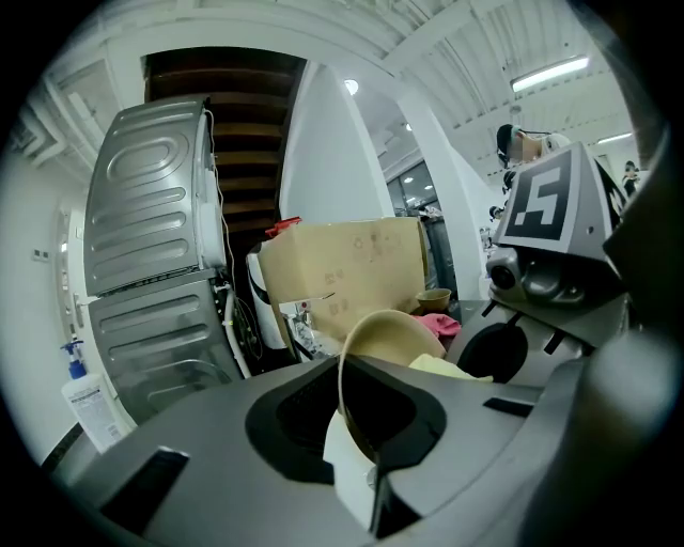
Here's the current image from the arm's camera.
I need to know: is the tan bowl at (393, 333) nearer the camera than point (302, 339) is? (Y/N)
Y
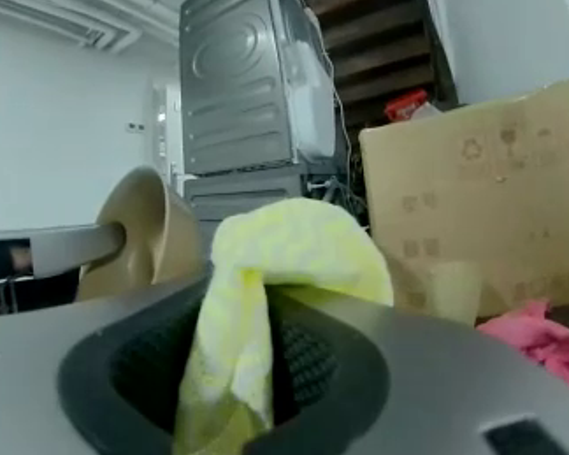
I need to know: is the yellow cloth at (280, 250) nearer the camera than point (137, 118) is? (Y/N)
Y
